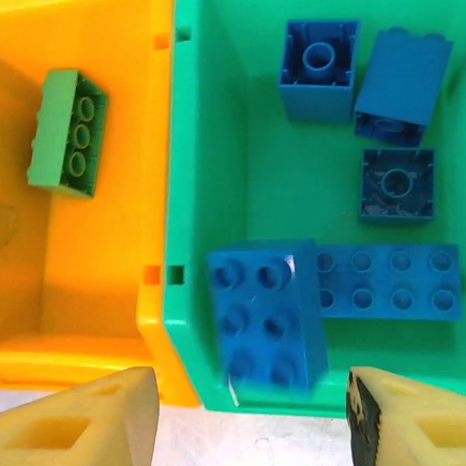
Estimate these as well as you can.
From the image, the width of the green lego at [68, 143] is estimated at 0.035 metres.
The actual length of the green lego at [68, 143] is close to 0.065 metres.
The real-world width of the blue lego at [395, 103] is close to 0.031 metres.
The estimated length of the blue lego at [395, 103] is 0.046 metres.
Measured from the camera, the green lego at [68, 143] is 0.225 metres away.
